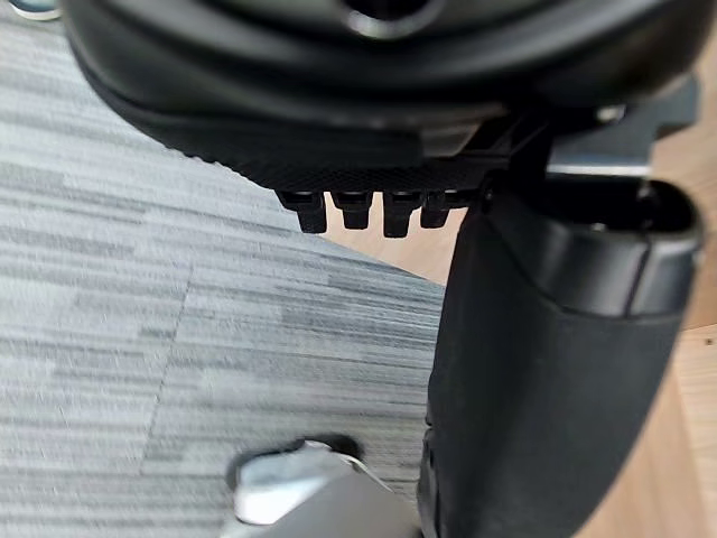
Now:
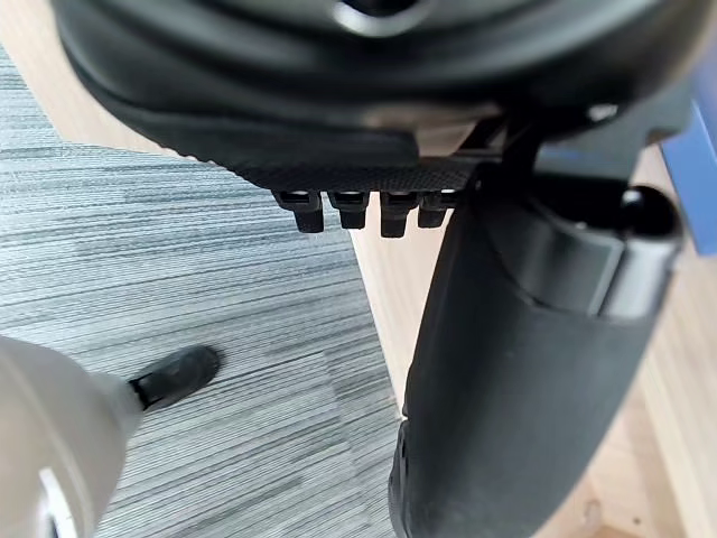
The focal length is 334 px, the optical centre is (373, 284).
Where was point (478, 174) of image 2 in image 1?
on the gripper
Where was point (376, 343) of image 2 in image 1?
hidden
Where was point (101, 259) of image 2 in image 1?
[295, 328]
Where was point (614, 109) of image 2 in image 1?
on the gripper
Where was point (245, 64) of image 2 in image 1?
on the gripper
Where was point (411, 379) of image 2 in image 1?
on the gripper
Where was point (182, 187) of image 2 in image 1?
[372, 282]
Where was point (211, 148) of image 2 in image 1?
on the gripper
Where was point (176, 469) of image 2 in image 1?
out of view
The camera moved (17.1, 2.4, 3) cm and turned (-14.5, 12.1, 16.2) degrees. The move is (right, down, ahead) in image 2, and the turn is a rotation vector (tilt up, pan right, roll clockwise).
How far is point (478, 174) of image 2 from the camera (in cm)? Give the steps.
Match in image 1: it moves with the camera, so can't triangulate
Depth by eye ≈ 5.5 cm
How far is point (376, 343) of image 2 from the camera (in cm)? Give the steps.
Match in image 1: hidden, so can't triangulate
Depth by eye ≈ 66.4 cm
